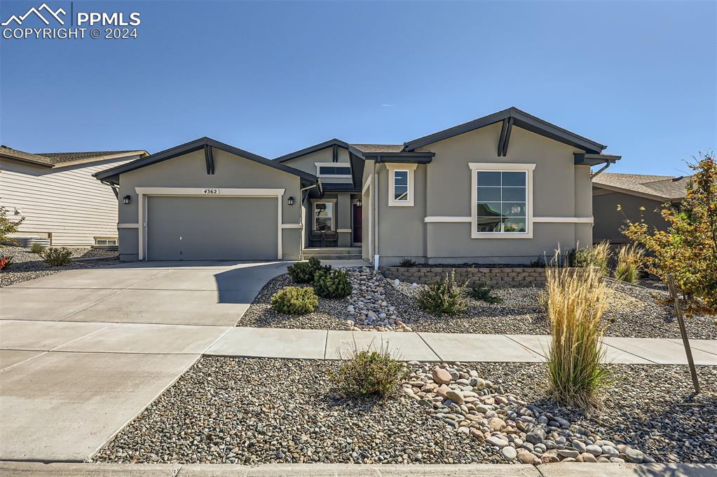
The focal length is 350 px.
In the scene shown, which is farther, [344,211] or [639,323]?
[344,211]

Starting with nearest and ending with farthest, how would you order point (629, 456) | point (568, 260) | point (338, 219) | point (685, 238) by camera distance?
point (629, 456), point (685, 238), point (568, 260), point (338, 219)

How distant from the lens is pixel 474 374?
13.4 ft

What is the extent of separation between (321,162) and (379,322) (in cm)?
1411

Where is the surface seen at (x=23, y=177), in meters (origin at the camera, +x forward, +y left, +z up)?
(14.48, 13.79, 2.50)

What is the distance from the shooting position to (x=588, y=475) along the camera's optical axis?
2.45m

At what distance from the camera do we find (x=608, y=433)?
9.62ft

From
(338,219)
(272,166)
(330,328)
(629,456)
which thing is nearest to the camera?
(629,456)

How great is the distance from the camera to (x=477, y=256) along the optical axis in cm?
996

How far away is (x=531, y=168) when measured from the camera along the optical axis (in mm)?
9953

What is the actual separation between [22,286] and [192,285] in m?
3.78

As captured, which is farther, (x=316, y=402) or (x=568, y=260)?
(x=568, y=260)

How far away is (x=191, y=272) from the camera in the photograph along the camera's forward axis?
31.7 feet

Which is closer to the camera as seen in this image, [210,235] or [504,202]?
[504,202]

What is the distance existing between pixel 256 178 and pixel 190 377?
31.1ft

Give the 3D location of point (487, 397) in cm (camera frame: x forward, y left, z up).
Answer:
(352, -129, -159)

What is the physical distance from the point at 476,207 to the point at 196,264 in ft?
28.7

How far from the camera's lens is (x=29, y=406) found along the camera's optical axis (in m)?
3.13

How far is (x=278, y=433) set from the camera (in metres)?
2.79

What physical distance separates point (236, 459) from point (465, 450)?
5.52ft

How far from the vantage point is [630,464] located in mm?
2607

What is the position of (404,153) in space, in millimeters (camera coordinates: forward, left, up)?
(9438, -1223, 2286)

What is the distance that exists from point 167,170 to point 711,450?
1392cm
